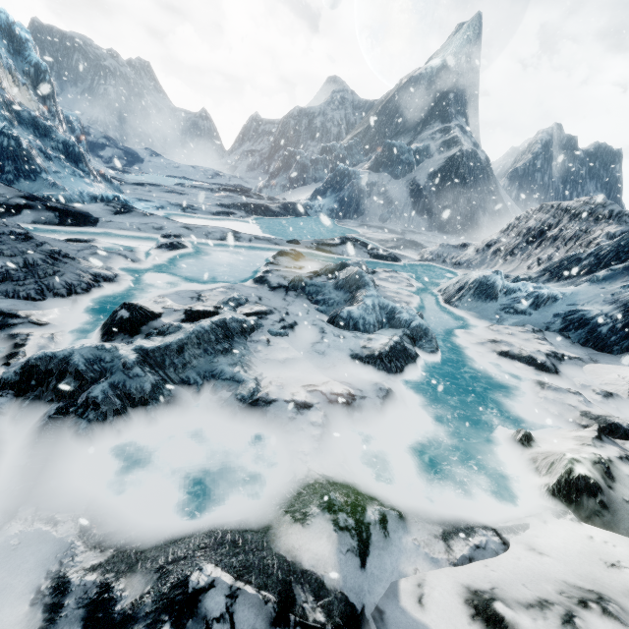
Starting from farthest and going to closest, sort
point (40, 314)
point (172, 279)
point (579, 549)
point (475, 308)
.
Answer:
point (475, 308)
point (172, 279)
point (40, 314)
point (579, 549)

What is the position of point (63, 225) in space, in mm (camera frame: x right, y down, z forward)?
(-10211, -3617, 12789)

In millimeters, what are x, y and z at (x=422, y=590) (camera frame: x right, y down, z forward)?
(979, 2508, 2861)

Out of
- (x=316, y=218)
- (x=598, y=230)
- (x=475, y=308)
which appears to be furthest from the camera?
(x=316, y=218)

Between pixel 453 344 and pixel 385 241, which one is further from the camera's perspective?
pixel 385 241

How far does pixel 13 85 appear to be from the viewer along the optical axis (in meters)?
27.2

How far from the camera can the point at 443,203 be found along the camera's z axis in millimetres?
38469

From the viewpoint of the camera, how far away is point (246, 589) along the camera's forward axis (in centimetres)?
236

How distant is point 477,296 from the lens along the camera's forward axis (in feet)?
37.8

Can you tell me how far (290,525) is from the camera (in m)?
3.20

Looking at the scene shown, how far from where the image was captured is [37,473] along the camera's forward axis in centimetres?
346

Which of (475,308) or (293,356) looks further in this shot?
(475,308)

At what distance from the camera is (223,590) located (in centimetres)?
228

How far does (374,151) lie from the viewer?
53594 millimetres

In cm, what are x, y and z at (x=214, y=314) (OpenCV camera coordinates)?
(-222, 1, 698)

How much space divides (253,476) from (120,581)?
1.77 m

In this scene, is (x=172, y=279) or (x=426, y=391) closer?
(x=426, y=391)

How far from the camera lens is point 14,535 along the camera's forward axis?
9.39ft

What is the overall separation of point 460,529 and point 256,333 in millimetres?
4880

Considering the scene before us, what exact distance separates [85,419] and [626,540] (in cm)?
670

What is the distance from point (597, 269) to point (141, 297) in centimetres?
1601

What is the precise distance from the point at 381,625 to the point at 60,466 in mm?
3730

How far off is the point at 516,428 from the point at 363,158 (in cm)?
5561
